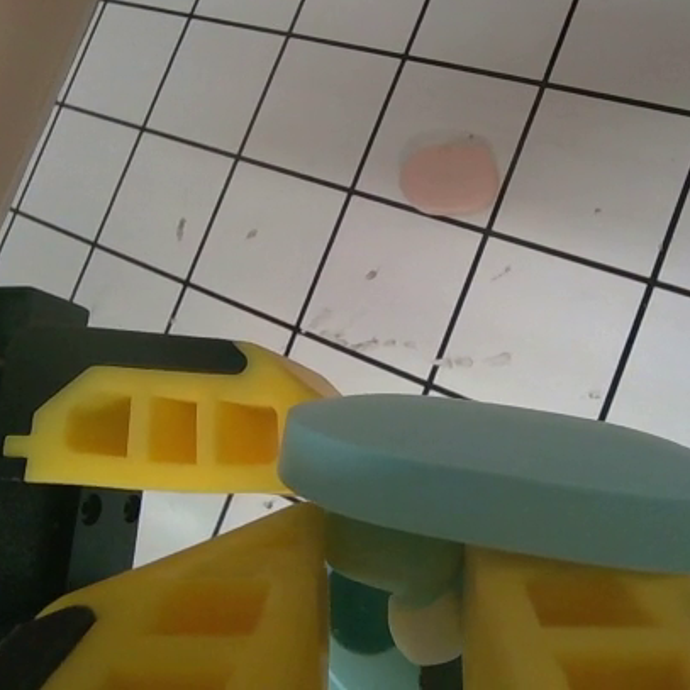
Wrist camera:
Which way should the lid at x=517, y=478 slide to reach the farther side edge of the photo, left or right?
left

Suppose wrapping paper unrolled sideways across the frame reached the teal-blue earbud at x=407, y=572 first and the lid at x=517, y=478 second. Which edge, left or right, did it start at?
left

